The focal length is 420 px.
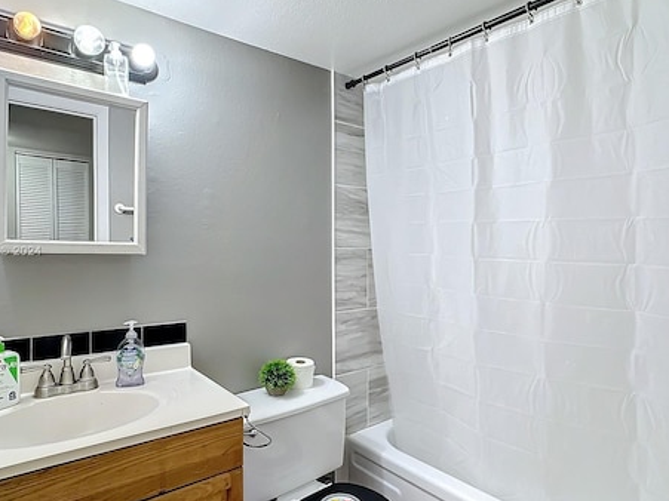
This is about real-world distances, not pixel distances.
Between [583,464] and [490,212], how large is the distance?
0.87 meters

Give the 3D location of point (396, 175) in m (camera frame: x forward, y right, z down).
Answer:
(1.89, 0.27, -0.33)

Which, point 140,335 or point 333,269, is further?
point 333,269

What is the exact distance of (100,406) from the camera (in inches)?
48.9

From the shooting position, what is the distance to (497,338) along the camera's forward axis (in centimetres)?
155

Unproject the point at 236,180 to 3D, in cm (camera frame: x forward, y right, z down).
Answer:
(170, -40, -28)

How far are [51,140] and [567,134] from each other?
5.27ft

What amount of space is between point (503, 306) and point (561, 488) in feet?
2.03

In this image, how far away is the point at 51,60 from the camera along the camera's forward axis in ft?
4.28

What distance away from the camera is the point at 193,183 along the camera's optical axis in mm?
1592

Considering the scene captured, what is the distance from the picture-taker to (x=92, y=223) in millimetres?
1350

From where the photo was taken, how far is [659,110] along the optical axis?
117cm

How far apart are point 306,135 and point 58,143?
97 cm

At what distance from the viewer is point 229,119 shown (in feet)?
5.53

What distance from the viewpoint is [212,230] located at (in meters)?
1.64

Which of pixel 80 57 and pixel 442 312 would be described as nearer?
pixel 80 57

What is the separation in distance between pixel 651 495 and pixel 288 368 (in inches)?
47.3

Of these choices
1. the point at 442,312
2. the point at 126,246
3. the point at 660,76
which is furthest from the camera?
the point at 442,312

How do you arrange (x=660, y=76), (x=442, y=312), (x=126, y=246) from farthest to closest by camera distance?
(x=442, y=312) → (x=126, y=246) → (x=660, y=76)

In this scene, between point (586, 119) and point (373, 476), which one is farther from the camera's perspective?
point (373, 476)

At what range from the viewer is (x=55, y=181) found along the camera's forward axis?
4.27 feet

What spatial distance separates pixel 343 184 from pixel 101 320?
1187 millimetres

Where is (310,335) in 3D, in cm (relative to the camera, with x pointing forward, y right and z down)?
(193, -11, 39)
